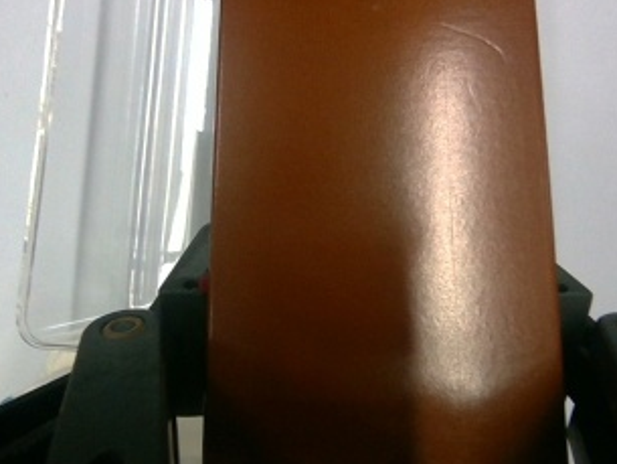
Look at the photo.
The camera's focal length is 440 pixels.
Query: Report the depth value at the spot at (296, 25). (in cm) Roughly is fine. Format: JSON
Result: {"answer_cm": 8}
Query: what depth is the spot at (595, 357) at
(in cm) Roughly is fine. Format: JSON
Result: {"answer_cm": 7}
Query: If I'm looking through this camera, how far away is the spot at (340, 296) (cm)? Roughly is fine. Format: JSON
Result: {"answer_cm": 7}
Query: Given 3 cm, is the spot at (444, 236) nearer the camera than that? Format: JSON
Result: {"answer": false}
